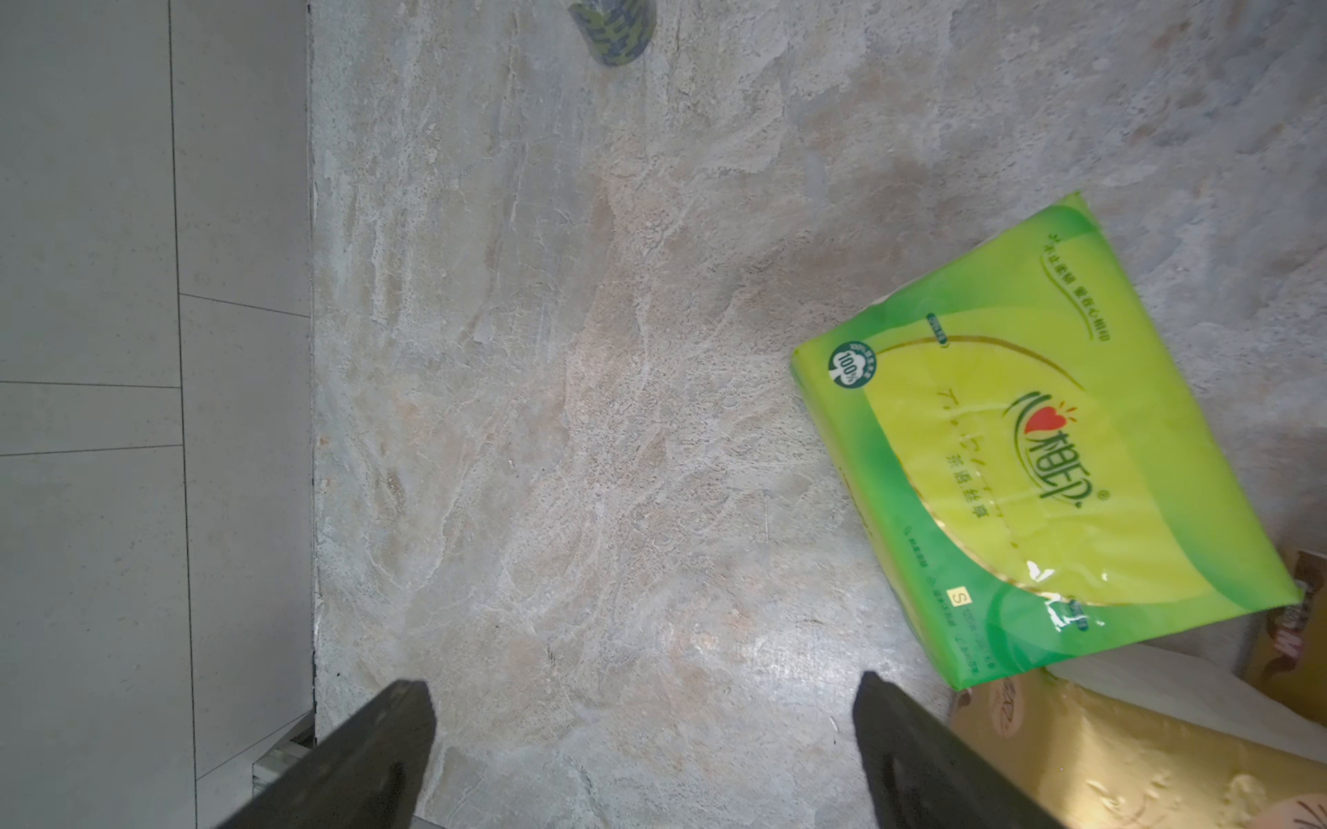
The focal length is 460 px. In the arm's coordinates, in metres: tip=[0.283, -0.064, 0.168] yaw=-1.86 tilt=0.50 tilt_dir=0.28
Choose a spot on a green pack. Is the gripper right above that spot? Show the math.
Green pack: pixel (1057, 513)
Going straight down, the gripper lands at: (732, 517)
Offset right in the picture ~ 0.109 m
Offset up in the picture ~ 0.023 m
Picture right, in the arm's axes = (cos(yaw), sin(yaw)) = (cos(-1.86), sin(-1.86)) = (-0.285, -0.958)
Picture up, in the arm's axes = (-sin(yaw), cos(yaw)) = (0.958, -0.285)
Move = offset right * picture right + offset up * picture up = 0.109 * (-0.285, -0.958) + 0.023 * (0.958, -0.285) = (-0.009, -0.111) m
Target = tip + move = (0.283, -0.064) + (-0.009, -0.111) = (0.274, -0.175) m
Distance to move = sqrt((-0.009)**2 + (-0.111)**2) = 0.111 m
Lined up (within 0.02 m)? 0.111 >= 0.02, so no
